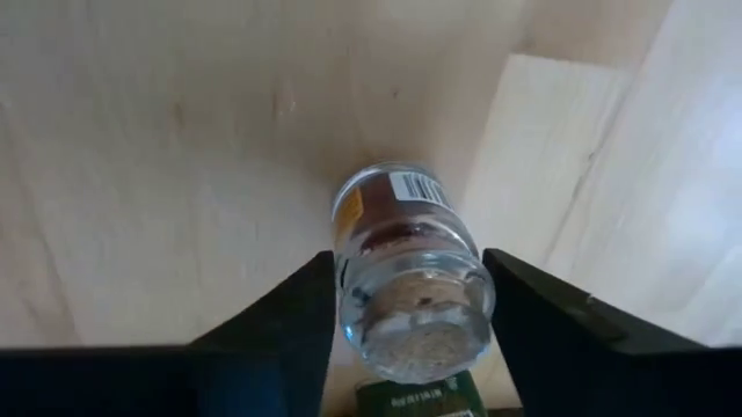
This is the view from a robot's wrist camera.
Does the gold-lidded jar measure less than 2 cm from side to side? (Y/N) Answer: N
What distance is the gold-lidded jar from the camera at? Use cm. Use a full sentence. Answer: The gold-lidded jar sits 7.8 cm from the camera.
